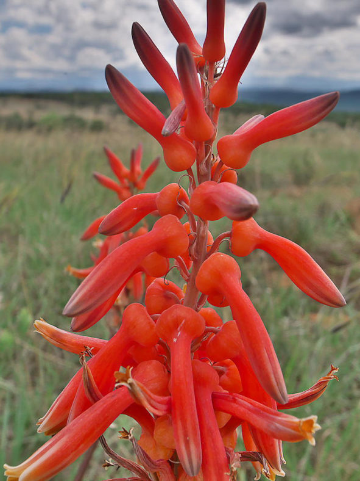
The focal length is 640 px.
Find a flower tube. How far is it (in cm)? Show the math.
Position in the image: (183, 381)
Edge pixels: (176, 304), (190, 475)
Size in the image = √((190 − 176)² + (475 − 304)²) = 172 px
Actual size ≈ 3.3 cm
Distance from the camera = focal length × actual size ÷ size in the image = 640 × 3.3 ÷ 172 = 12.3 cm
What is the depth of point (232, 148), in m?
0.135
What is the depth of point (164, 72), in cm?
14.3
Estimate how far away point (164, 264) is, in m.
0.137
